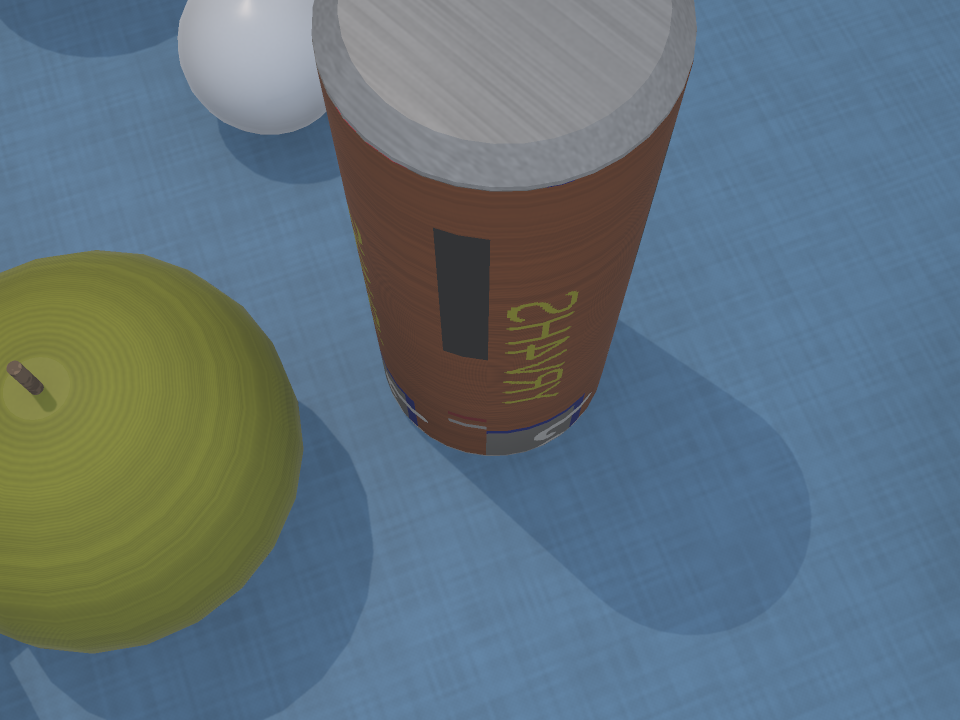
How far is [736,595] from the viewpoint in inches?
10.16

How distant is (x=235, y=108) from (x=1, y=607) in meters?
0.129

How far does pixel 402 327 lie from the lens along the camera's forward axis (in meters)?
0.209

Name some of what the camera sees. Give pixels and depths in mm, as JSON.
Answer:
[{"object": "can", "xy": [499, 193], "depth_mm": 149}]

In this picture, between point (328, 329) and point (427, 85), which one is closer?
point (427, 85)

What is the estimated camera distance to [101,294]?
0.684ft

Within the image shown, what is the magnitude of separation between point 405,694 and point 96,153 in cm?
16.0

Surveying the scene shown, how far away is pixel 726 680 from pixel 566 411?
69mm

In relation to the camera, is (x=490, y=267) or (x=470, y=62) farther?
(x=490, y=267)

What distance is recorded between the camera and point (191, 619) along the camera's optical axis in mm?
220

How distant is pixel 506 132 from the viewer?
146 mm

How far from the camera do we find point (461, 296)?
0.182 meters

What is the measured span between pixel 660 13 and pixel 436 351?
0.079 metres

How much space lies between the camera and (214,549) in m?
0.209

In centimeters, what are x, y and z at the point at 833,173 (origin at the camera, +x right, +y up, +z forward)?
(9.2, 4.9, 29.7)

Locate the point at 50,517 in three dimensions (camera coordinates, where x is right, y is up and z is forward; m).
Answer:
(-0.073, -0.027, 0.194)

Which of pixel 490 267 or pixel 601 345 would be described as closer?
pixel 490 267

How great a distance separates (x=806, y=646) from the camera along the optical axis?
0.254m
